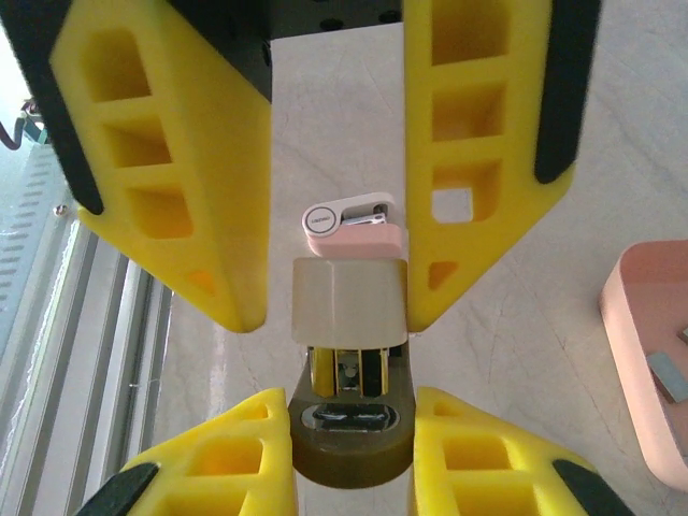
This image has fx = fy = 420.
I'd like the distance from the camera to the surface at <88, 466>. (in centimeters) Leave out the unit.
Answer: 25.2
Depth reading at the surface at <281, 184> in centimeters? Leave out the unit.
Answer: 33.9
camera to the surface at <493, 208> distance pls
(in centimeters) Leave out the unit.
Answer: 6.7
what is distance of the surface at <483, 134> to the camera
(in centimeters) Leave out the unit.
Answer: 6.7
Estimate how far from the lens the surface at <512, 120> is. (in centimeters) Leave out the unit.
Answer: 6.1
